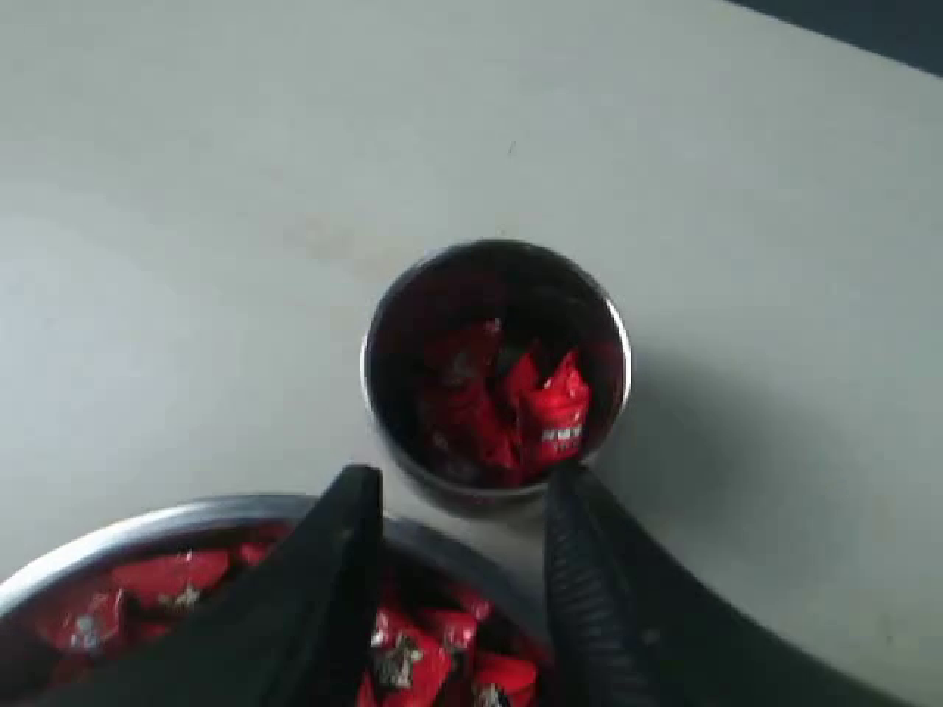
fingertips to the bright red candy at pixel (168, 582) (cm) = 13
